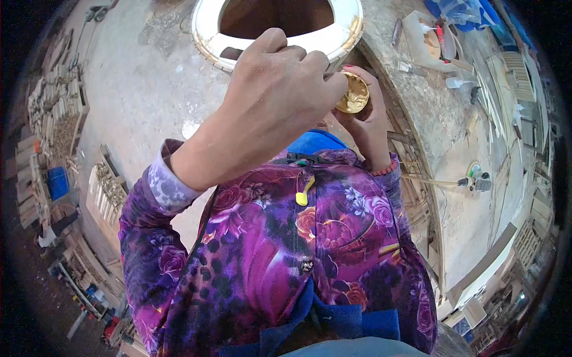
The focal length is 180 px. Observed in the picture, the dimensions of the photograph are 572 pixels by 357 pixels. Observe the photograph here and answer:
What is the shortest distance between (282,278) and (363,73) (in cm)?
25.1

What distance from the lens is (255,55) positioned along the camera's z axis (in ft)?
0.326

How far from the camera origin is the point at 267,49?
103mm

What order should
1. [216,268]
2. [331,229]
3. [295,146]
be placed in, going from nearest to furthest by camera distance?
[216,268] < [331,229] < [295,146]

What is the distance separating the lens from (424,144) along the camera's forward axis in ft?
1.303

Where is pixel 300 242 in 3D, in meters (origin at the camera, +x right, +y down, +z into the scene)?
(0.015, 0.057, 0.171)

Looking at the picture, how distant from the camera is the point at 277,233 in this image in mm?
174

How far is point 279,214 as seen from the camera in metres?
0.186

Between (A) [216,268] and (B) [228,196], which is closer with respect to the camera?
(A) [216,268]

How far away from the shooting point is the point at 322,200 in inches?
7.75

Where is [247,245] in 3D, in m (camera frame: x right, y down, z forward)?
(-0.036, 0.060, 0.167)

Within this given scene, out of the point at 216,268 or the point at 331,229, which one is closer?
the point at 216,268

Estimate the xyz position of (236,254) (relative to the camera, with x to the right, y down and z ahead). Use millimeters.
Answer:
(-46, 68, 162)

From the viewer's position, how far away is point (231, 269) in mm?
154

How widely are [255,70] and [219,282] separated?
178 mm

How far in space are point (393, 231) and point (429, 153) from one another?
1.287 feet

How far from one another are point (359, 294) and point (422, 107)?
49.4cm

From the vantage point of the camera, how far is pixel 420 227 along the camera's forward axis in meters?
1.384

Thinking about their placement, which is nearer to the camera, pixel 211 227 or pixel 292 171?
pixel 211 227

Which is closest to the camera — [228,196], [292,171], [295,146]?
[228,196]

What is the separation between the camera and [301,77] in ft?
0.357

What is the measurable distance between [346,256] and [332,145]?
0.777 ft

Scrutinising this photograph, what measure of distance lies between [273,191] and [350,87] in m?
0.174
